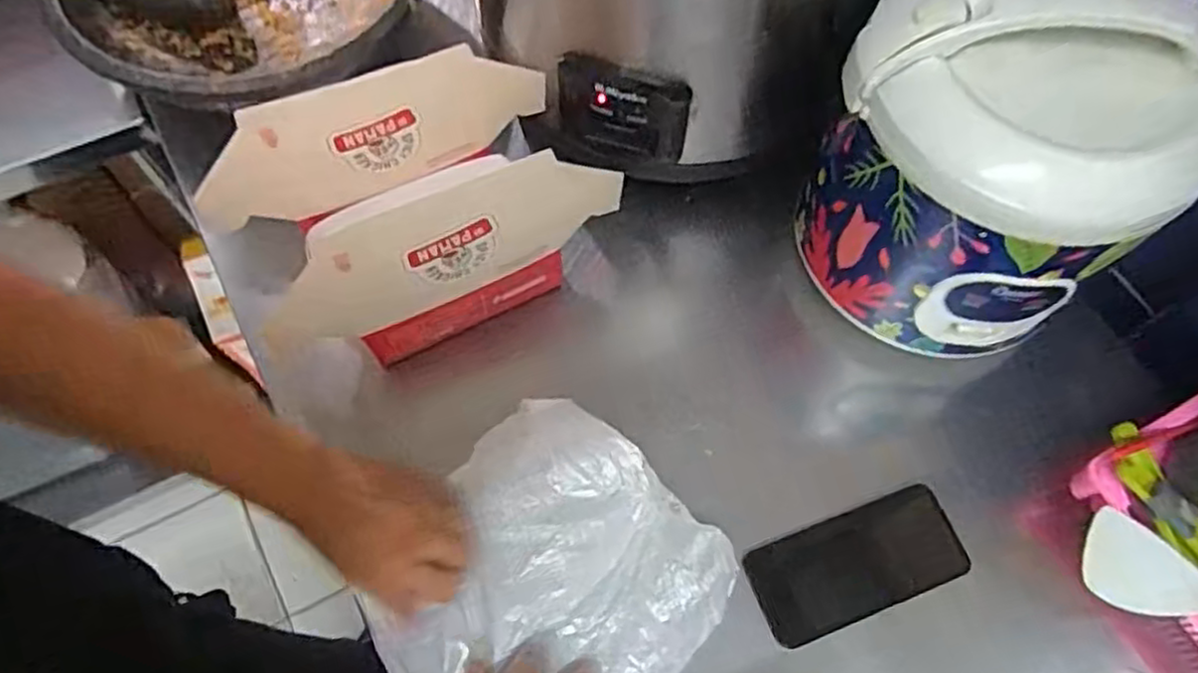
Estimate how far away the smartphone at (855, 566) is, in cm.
56.0
